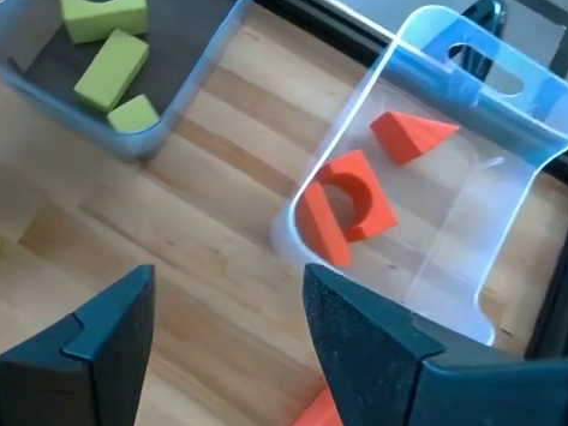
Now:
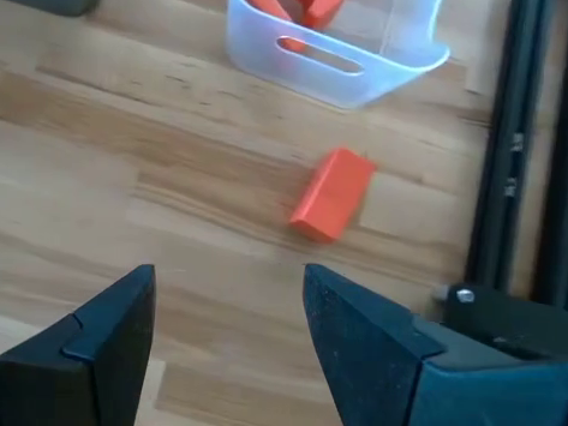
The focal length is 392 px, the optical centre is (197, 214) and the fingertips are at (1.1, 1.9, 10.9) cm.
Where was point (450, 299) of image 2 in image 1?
out of view
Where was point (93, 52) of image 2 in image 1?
[136, 202]
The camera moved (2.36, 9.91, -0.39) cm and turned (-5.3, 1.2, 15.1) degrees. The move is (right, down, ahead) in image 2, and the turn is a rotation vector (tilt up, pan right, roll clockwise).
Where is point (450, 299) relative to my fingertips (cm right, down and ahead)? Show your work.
Match in image 1: out of view, so can't triangulate
Estimated depth ≈ 26.6 cm
Right of the camera ≈ 17.4 cm
Down from the camera ≈ 5.8 cm
Offset = (right, down, depth) - fingertips = (17.4, 5.8, 26.6) - (1.1, 1.9, 10.9) = (16.3, 3.9, 15.7) cm
Between the fingers? no
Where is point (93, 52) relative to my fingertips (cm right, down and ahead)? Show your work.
Match in image 1: (136, 202)
Lens distortion: small
With the camera's turn undone = (136, 202) rotated by (5.3, -1.2, -15.1) degrees = (122, 183)
Disparity in y = 183 - 52 = 131 px
Pixels from centre = 183 - 214 = -31 px
Depth = (focal length * move down - pixels from centre * move ahead) / disparity = (392 * 9.91 - (-31) * (-0.39)) / 131 = (3884.72 - 12.09) / 131 = 3872.63 / 131 = 29.6 cm
Right of the camera ≈ -7.9 cm
Down from the camera ≈ -12.4 cm
Offset = (right, down, depth) - fingertips = (-7.9, -12.4, 29.6) - (1.1, 1.9, 10.9) = (-9.0, -14.3, 18.7) cm
Between the fingers? no
